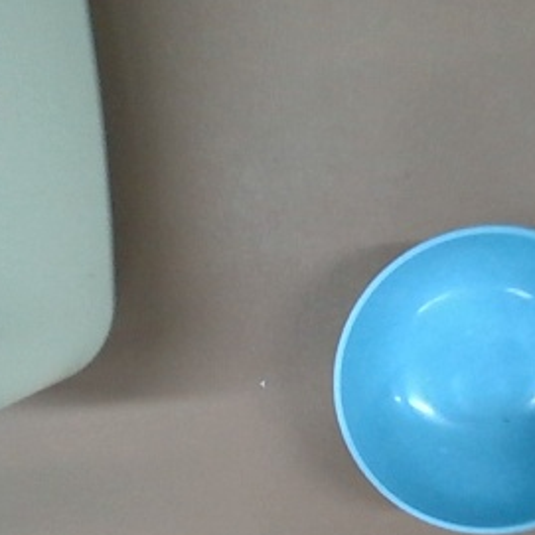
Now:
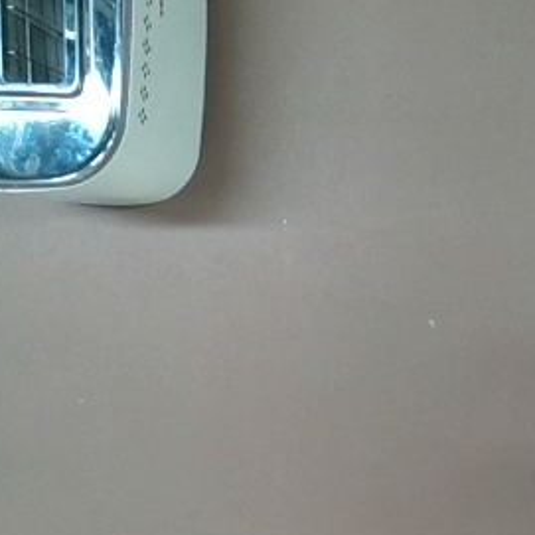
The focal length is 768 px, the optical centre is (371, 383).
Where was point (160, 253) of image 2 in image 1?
[79, 447]
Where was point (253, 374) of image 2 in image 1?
out of view
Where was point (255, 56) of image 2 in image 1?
[189, 131]
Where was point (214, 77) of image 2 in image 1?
[127, 172]
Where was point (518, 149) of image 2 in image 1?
out of view
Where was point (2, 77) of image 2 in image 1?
out of view
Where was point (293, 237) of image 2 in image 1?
[280, 406]
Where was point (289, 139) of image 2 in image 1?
[257, 257]
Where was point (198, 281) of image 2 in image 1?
[142, 482]
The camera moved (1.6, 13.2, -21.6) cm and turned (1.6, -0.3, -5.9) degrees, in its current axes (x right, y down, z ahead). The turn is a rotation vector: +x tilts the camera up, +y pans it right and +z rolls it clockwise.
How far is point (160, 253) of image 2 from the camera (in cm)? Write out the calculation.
Same point in image 1: (79, 447)
Lens distortion: small
Corrected for the turn = (79, 447) rotated by (-1.6, 0.3, 5.9) degrees = (77, 438)
Parallax in y = 438 - 253 = 185 px
Pixels from centre = 438 - 383 = 55 px
Depth = (focal length · move down - pixels from centre · move ahead) / parallax = (768 · 13.2 - 55 · (-21.6)) / 185 = (10137.6 - (-1188)) / 185 = 11325.6 / 185 = 61.2 cm
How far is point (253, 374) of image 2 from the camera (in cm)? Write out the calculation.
Same point in image 1: out of view, so can't triangulate
Depth ≈ 62.3 cm
